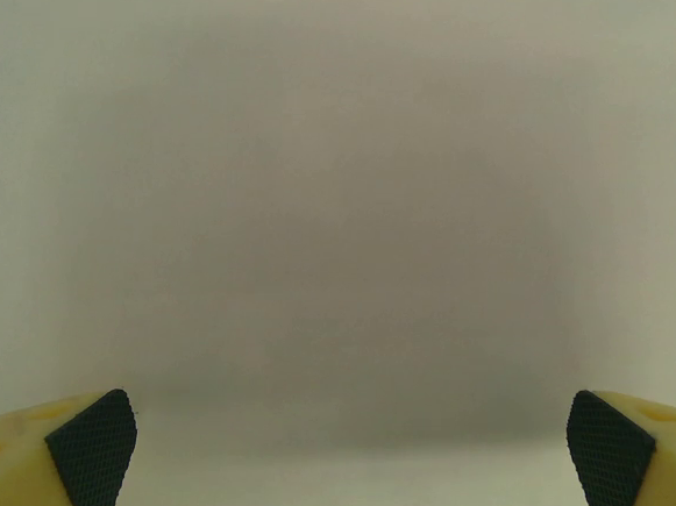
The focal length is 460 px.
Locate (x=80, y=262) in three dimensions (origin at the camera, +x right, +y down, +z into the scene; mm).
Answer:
(-57, 2, 102)

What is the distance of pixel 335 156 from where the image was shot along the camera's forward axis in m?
0.103

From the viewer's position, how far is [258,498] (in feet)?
0.335

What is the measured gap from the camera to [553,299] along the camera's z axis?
0.103 m

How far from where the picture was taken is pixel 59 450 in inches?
2.82

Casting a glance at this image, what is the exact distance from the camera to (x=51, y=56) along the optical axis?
0.102 metres

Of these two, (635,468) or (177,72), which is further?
(177,72)

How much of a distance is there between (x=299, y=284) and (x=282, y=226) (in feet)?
0.045

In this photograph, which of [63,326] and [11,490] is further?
[63,326]

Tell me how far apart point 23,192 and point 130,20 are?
0.150 ft

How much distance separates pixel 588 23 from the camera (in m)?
0.104

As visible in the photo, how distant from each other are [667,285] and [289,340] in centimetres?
8.8

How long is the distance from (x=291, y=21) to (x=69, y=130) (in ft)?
0.183

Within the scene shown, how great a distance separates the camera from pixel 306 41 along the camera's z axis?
0.338ft

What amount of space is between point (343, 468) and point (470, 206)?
65mm

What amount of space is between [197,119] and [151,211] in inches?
0.91

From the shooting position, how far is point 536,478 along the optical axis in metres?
0.103

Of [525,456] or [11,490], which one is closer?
[11,490]

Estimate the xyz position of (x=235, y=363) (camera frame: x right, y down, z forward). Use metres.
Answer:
(-0.023, 0.025, 0.102)

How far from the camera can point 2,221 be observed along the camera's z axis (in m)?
0.102

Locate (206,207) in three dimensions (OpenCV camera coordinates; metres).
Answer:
(-0.029, -0.010, 0.102)
